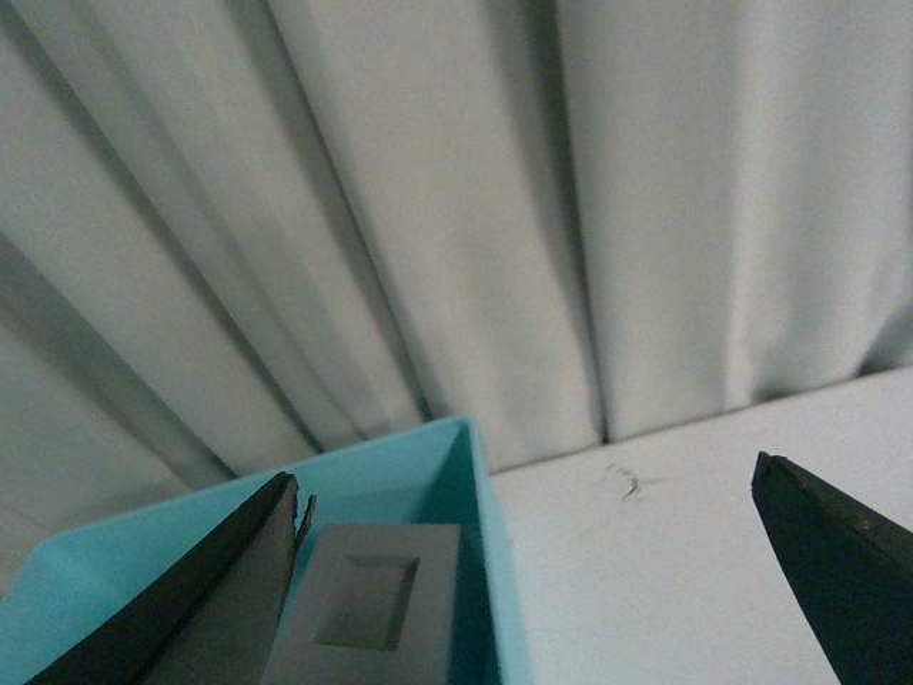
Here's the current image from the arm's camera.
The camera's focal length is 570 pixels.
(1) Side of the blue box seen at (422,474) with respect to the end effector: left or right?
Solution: Left.
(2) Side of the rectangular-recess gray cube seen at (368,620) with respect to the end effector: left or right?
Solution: Left.
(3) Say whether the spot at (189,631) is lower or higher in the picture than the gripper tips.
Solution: Lower.
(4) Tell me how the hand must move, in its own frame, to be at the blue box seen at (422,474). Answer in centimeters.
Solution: Left by 3.2 cm, down by 19.2 cm and forward by 21.1 cm.
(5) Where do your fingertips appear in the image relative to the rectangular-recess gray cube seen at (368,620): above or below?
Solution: Above.
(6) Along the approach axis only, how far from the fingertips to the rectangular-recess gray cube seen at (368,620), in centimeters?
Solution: 10.8 cm.
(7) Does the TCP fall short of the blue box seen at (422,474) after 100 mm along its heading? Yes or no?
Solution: Yes.
